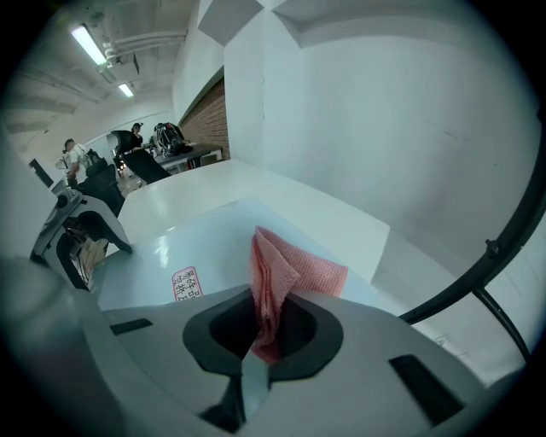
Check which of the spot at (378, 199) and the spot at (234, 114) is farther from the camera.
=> spot at (234, 114)
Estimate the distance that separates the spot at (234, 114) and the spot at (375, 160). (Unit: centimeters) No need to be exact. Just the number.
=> 71
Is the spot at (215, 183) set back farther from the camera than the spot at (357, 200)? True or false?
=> True.
